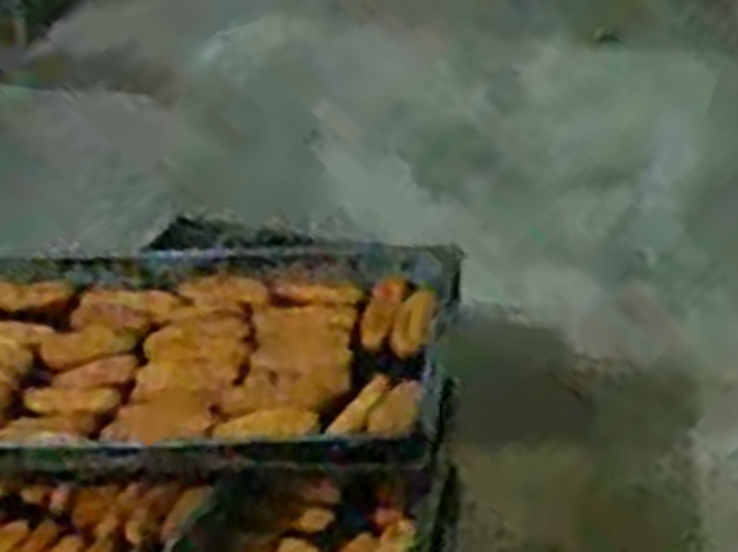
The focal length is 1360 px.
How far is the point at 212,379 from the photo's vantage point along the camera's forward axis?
165.5 centimetres

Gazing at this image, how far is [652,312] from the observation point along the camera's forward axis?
6.941 feet

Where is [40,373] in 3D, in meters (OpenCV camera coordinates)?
(-0.393, 0.118, 1.676)

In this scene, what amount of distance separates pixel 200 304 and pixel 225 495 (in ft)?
1.035

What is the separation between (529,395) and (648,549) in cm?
29.3

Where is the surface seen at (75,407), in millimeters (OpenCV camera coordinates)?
(-338, 152, 1614)

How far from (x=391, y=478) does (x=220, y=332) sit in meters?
0.302

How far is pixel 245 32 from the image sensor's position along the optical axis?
8.966ft

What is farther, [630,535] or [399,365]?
[630,535]

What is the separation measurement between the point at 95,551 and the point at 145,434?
5.58 inches

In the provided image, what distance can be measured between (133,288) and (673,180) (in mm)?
1171

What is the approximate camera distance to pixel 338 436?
1536 millimetres

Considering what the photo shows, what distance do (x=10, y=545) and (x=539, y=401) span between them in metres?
0.834

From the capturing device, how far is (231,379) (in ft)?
5.413

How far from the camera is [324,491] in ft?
5.068

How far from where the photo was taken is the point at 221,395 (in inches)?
63.05

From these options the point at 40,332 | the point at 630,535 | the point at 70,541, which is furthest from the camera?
the point at 630,535

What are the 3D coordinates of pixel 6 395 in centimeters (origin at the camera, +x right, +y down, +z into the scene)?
(-42.8, 14.2, 166.2)

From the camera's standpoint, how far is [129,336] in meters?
1.718

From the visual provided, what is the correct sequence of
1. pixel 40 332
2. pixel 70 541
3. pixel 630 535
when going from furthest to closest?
pixel 630 535, pixel 40 332, pixel 70 541

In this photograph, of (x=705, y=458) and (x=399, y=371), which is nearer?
(x=399, y=371)

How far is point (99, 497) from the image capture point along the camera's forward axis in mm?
1562
